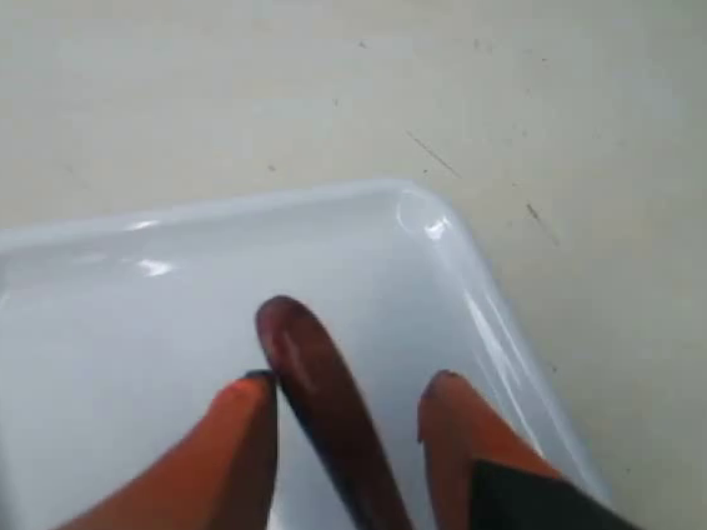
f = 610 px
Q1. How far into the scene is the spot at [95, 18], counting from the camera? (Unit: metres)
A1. 0.228 meters

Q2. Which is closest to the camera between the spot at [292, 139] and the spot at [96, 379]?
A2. the spot at [96, 379]

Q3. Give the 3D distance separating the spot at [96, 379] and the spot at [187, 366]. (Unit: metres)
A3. 0.025 meters

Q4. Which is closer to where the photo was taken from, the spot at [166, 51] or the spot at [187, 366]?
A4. the spot at [187, 366]

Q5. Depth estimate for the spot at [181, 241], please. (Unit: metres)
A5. 0.197 meters

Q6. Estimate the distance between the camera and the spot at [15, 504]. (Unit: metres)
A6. 0.151 meters

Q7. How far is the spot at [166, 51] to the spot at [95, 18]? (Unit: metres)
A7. 0.027 meters

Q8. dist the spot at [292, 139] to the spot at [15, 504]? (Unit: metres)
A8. 0.152 meters

